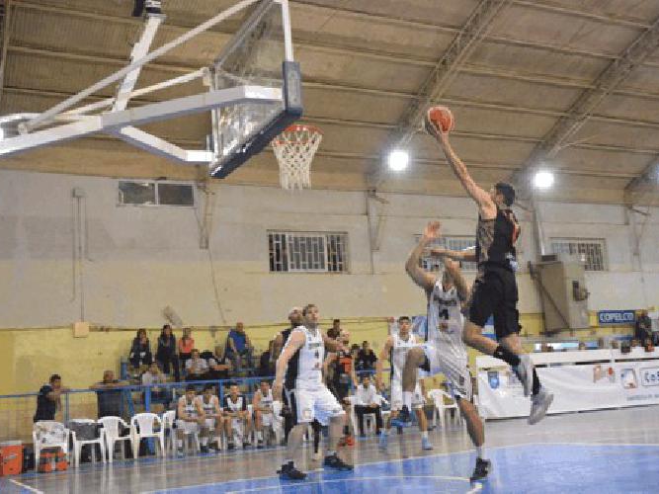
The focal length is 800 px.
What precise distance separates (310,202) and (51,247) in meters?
5.95

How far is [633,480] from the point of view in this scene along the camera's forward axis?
7012 millimetres

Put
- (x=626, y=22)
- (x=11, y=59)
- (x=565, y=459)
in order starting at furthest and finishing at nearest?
(x=626, y=22)
(x=11, y=59)
(x=565, y=459)

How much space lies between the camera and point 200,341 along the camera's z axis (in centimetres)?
1747

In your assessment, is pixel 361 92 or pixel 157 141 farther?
pixel 361 92

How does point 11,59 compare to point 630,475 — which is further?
point 11,59

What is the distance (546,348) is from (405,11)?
313 inches

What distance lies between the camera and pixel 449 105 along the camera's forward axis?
1836cm

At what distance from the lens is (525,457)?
9.29 metres

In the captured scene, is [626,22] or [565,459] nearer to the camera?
[565,459]

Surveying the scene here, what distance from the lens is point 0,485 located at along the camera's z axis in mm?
10716

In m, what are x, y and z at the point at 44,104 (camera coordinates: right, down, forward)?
(-5.47, -2.75, 15.58)

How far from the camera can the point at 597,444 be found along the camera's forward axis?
10.1m

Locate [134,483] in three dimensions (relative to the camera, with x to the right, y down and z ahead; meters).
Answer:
(-2.31, 2.81, 9.57)

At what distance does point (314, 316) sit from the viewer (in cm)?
920

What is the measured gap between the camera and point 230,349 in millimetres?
16846

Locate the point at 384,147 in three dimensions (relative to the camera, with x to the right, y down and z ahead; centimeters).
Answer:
(134, -241, 1924)

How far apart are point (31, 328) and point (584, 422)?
1074 centimetres

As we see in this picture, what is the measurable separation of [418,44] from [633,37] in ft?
17.4

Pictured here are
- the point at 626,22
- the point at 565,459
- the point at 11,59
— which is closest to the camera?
the point at 565,459

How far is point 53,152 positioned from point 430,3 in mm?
8357

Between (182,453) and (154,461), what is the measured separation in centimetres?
123

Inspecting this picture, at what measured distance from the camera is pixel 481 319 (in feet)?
25.0
